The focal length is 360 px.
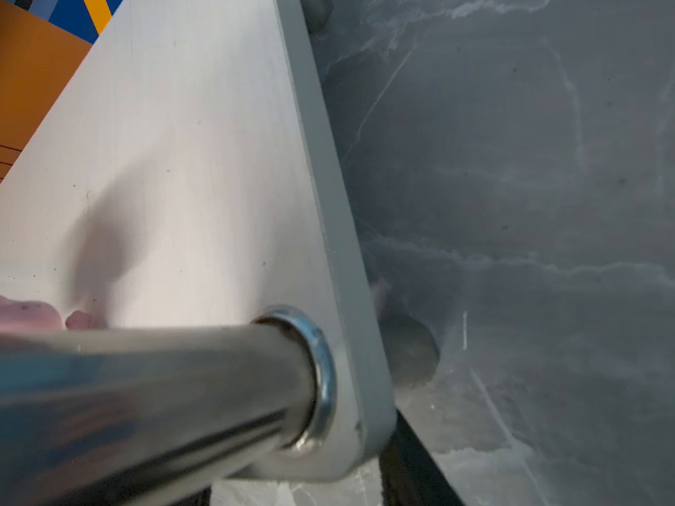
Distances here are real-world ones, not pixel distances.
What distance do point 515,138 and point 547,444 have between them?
8.7cm

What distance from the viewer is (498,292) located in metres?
0.126

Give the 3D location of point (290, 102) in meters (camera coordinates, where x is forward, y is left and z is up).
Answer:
(0.099, 0.014, 0.040)

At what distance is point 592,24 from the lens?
11.6cm

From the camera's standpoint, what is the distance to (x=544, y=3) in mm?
123

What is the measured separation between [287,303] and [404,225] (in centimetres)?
6.8

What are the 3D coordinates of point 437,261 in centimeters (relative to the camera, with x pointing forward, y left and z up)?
(13.7, -3.5, -0.2)

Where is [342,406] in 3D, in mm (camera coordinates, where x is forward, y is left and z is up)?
(81, 0, -30)

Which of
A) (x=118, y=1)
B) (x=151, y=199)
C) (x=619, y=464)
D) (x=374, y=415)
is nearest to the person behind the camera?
(x=374, y=415)

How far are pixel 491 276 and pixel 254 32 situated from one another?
0.354ft

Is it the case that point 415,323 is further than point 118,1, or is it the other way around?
point 118,1

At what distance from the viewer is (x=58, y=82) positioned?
351 mm

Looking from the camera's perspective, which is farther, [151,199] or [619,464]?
[151,199]

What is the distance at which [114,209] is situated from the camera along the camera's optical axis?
154mm

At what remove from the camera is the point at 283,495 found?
0.550ft

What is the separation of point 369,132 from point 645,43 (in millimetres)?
87

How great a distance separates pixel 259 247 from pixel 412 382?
0.076 m

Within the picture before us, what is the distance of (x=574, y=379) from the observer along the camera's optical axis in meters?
0.115

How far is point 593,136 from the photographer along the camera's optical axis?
0.114 meters

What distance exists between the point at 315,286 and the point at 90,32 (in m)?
0.389

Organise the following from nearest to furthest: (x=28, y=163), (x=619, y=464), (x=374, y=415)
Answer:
(x=374, y=415) → (x=619, y=464) → (x=28, y=163)

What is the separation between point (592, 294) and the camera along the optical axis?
0.371 ft

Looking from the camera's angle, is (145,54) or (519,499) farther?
(145,54)
